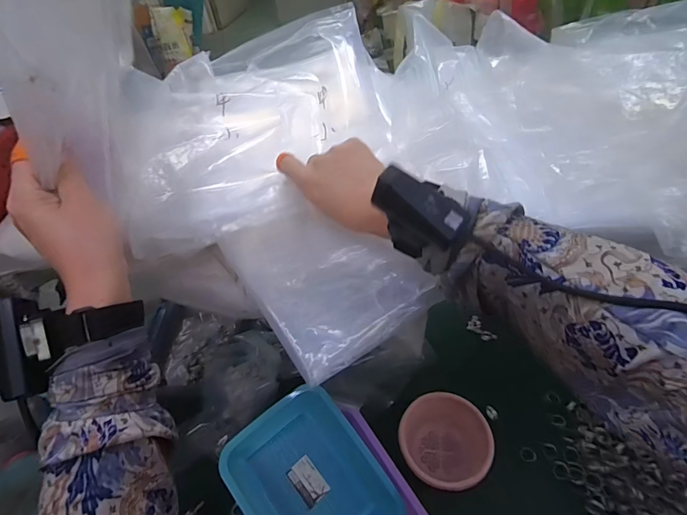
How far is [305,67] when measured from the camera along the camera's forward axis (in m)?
0.556

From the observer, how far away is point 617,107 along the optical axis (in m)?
0.489

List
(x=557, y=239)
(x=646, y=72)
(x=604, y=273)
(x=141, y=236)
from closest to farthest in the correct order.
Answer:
(x=604, y=273) < (x=557, y=239) < (x=141, y=236) < (x=646, y=72)

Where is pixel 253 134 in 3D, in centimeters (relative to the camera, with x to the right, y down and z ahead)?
(-11.0, -15.1, 48.8)

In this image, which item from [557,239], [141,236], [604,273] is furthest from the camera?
[141,236]

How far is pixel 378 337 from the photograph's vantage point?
0.394 metres

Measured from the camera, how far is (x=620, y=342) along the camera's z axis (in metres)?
0.241

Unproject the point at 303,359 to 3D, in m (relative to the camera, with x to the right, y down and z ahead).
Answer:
(-0.037, 0.095, 0.369)

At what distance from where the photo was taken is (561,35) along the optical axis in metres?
0.721

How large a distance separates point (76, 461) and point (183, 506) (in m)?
0.574

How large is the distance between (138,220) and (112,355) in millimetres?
136

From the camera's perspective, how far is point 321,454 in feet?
2.262

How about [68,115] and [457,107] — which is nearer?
[68,115]

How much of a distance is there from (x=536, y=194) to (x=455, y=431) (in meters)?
0.503

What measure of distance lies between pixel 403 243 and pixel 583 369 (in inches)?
6.21

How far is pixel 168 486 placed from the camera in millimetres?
311

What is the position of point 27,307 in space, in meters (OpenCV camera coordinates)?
(-0.223, 0.035, 0.281)

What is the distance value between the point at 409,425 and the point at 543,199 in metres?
0.510

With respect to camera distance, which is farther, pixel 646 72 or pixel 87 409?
pixel 646 72

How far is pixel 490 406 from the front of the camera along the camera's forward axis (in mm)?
769

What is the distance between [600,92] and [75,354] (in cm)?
64.2

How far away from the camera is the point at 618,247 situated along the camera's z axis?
269 millimetres

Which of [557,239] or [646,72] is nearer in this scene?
[557,239]
